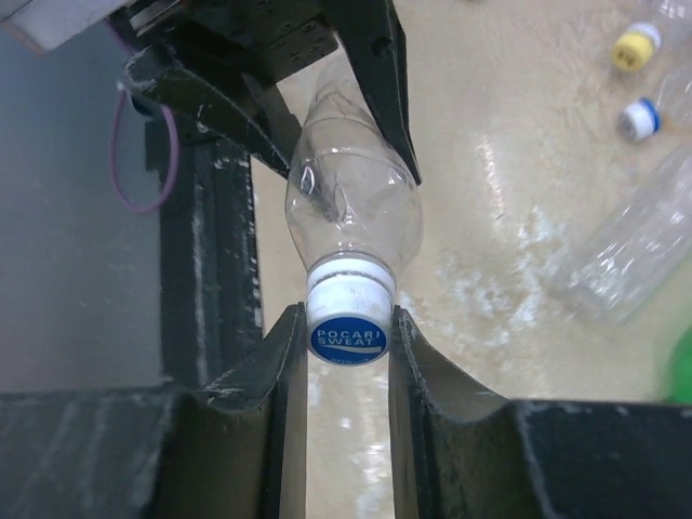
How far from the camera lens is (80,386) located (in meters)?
0.443

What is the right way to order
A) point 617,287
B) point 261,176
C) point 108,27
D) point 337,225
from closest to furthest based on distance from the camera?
point 337,225, point 617,287, point 261,176, point 108,27

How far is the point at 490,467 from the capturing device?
0.100ft

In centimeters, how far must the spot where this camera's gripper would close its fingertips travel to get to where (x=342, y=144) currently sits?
6.7

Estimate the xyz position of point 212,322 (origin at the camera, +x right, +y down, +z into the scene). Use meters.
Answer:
(-0.141, 0.056, 0.421)

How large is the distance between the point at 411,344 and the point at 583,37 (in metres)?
0.420

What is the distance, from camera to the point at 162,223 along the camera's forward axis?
0.460 metres

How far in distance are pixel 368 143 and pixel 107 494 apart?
155 millimetres

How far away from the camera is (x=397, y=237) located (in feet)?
0.523

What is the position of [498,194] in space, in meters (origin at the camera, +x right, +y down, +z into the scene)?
(0.130, -0.065, 0.383)

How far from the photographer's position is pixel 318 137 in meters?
0.172

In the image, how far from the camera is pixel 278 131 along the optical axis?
190 mm

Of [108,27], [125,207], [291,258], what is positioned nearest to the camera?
[291,258]

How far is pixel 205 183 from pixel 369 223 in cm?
35.7

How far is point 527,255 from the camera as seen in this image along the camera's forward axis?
0.365m

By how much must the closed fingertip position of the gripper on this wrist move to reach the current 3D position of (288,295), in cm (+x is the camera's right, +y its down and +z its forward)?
(-6.3, 1.1, 26.3)

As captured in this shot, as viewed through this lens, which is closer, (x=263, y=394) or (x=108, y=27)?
(x=263, y=394)

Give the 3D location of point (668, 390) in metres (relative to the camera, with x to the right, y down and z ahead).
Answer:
(0.234, 0.093, 0.313)

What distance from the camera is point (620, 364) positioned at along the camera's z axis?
0.330 m

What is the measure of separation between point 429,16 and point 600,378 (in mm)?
383

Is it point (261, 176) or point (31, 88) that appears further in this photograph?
point (31, 88)

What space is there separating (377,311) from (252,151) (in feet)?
0.328

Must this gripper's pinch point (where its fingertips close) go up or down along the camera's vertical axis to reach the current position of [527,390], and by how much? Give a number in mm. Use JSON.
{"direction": "down", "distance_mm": 83}

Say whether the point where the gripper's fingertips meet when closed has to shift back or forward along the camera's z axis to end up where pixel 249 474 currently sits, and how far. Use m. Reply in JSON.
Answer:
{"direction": "back", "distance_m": 0.115}

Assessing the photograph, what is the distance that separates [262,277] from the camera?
1.392 ft

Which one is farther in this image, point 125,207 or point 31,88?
point 31,88

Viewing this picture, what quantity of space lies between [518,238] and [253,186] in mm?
268
